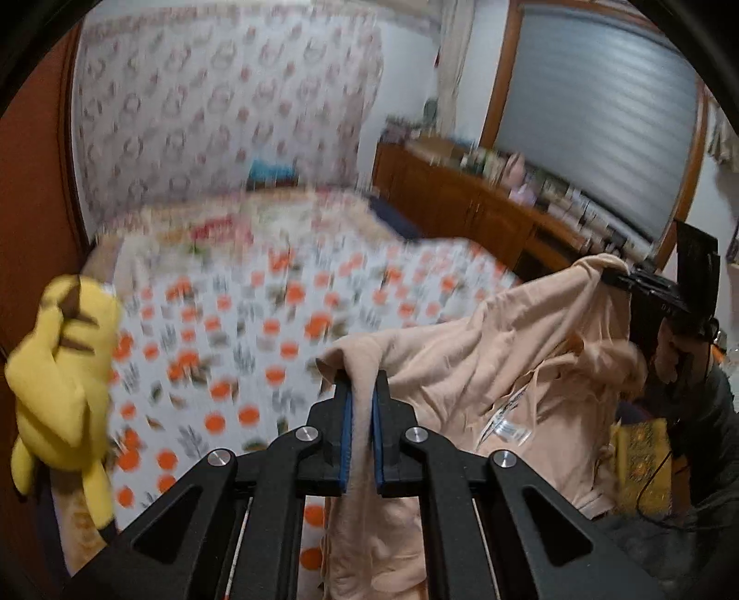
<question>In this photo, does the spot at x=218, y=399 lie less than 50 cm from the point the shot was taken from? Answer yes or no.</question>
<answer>yes</answer>
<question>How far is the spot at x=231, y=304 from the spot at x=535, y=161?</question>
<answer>192.7 cm</answer>
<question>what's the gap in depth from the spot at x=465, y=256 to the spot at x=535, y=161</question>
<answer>87.5 cm</answer>
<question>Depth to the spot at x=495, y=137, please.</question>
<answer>160.4 cm</answer>
